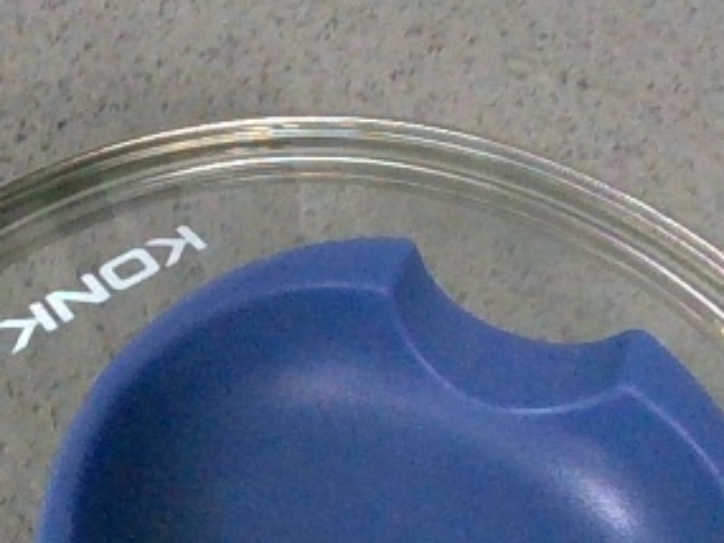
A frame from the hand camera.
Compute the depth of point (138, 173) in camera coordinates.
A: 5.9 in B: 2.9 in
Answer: A
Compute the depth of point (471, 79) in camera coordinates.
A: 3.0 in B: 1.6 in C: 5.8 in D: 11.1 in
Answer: D
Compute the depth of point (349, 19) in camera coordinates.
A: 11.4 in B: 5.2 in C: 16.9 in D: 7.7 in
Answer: A
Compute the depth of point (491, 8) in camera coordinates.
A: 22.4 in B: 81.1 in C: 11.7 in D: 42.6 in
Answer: C
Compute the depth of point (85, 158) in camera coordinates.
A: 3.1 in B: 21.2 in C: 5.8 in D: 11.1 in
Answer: C
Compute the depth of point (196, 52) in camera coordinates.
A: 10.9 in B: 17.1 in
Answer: A
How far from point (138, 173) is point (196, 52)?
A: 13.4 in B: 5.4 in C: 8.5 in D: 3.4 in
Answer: B
